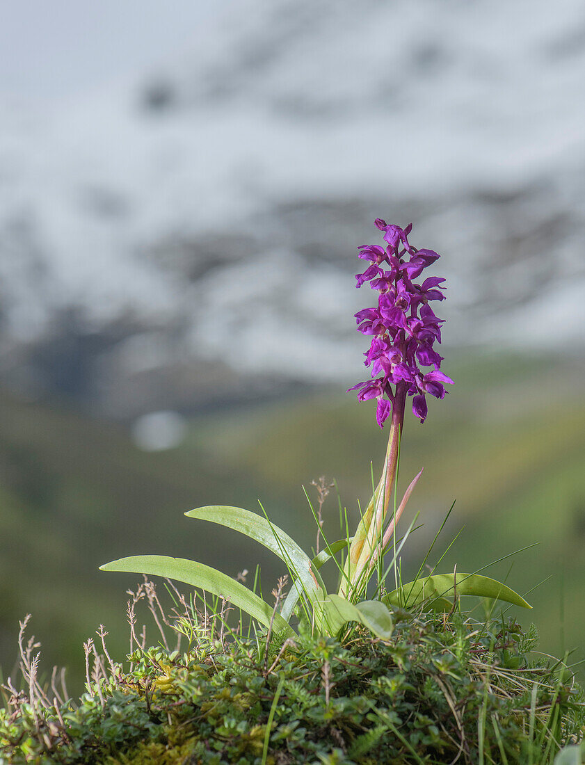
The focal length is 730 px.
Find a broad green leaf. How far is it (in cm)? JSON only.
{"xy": [202, 581], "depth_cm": 27.2}
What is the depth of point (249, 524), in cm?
28.8
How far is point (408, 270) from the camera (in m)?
0.270
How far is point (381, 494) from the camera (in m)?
0.273
